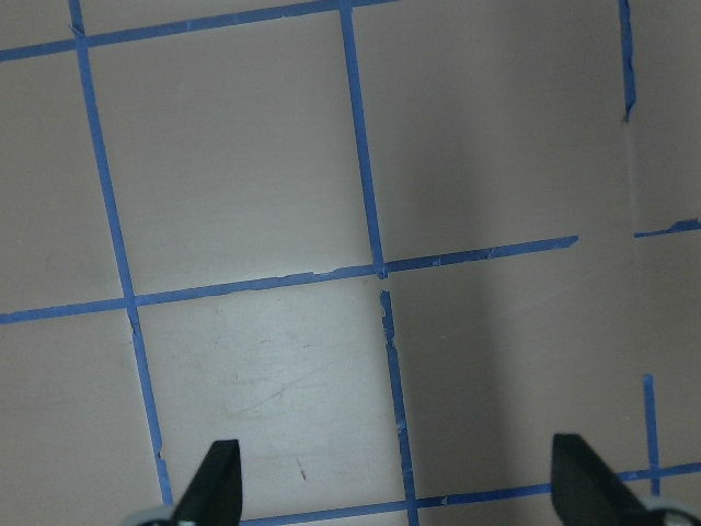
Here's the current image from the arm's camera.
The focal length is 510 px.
Prompt: Depth estimate for pixel x=294, y=476, please.
Response: Approx. 50.9 centimetres

Prompt: Depth estimate for pixel x=667, y=269, please.
Response: Approx. 47.8 centimetres

Prompt: Depth estimate for pixel x=622, y=423, please.
Response: Approx. 49.8 centimetres

Prompt: Depth estimate for pixel x=76, y=329, please.
Response: Approx. 49.2 centimetres

Prompt: Depth estimate for pixel x=301, y=189, please.
Response: Approx. 47.3 centimetres

